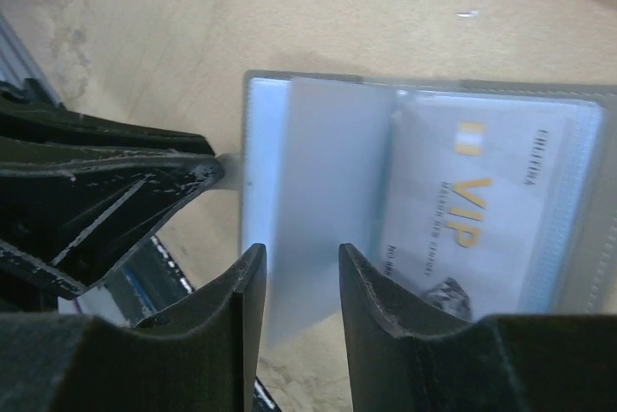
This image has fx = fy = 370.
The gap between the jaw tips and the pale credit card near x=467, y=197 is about 65 mm.
